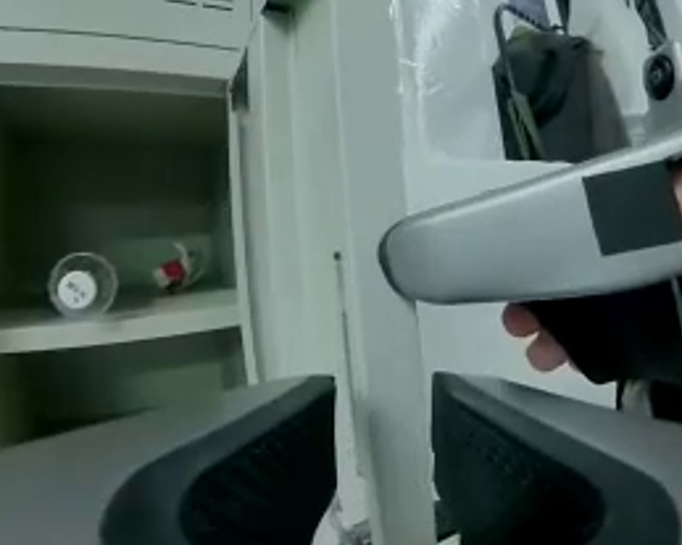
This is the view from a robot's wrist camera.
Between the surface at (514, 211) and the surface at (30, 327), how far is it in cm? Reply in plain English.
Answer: Roughly 38.9 cm.
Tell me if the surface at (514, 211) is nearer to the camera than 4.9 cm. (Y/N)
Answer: N
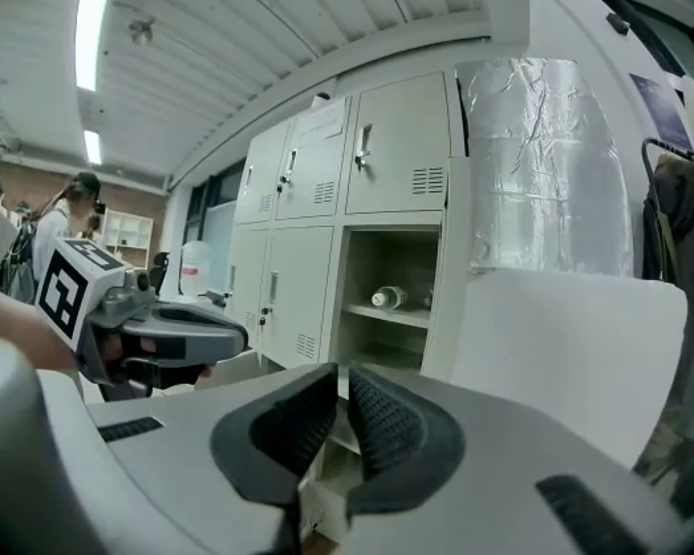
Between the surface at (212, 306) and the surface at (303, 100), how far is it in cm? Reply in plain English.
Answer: Roughly 206.2 cm.
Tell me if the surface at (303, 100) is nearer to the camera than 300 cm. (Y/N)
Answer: Y
